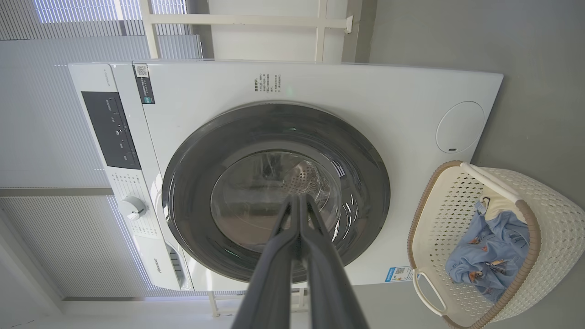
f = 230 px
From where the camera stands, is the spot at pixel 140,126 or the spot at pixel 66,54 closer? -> The spot at pixel 140,126
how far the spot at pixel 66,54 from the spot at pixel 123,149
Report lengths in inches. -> Roughly 42.2 inches
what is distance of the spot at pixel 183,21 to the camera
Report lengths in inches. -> Roughly 38.0 inches
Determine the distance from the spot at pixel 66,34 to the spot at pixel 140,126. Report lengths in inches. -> Roughly 43.2 inches
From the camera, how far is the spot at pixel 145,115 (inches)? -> Roughly 16.0 inches
